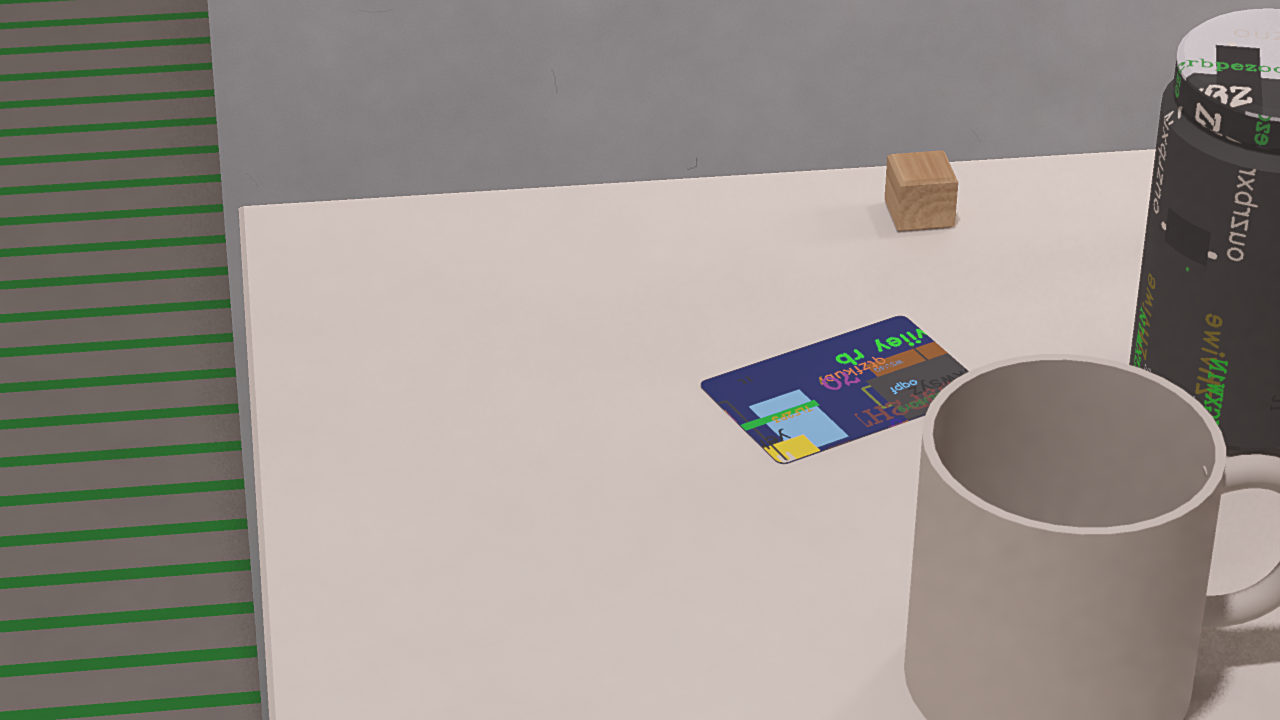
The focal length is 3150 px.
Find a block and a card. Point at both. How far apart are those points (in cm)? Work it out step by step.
Block: pixel (921, 190), depth ≈ 116.0 cm
Card: pixel (836, 388), depth ≈ 108.7 cm
Difference across the image ≈ 8.1 cm
Depth difference = 116.0 − 108.7 = 7.3 cm
Straight-line distance = √(difference across the image² + depth difference²) = √(8.1² + 7.3²) = 10.9 cm
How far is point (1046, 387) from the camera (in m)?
0.954
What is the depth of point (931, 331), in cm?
111.7
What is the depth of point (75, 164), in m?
2.627
